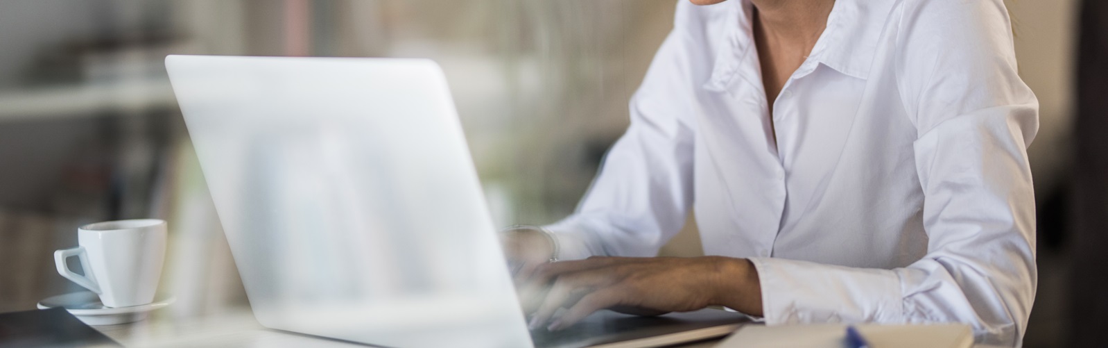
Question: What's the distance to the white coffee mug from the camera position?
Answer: Approx. 115.9 centimetres

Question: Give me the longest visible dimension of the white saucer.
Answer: Approx. 13.1 centimetres

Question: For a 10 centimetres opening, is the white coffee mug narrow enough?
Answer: Yes

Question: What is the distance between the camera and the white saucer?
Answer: Approx. 112.5 centimetres

